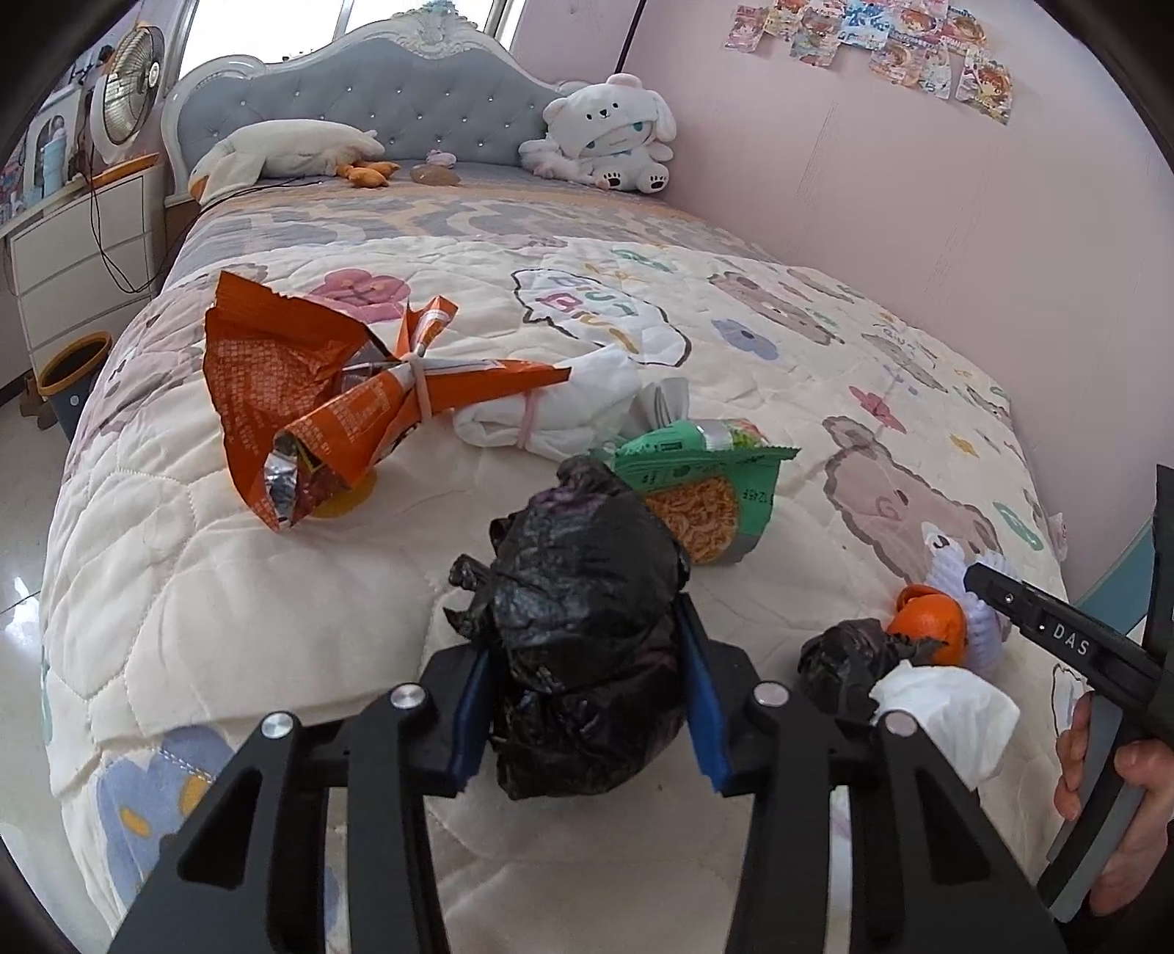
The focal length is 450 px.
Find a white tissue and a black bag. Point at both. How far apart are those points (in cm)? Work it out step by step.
White tissue: at (580, 412), depth ≈ 19.6 cm
Black bag: at (572, 601), depth ≈ 8.9 cm
Offset across the image ≈ 5.9 cm
Depth offset = 19.6 - 8.9 = 10.7 cm
Distance = √(offset across the image² + depth offset²) = √(5.9² + 10.7²) = 12.2 cm
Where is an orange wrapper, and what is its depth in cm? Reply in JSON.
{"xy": [266, 365], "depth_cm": 12.1}
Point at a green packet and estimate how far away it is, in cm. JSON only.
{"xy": [706, 478], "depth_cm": 17.0}
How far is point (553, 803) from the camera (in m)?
0.099
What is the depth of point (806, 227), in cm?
135.4
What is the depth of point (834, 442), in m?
0.314
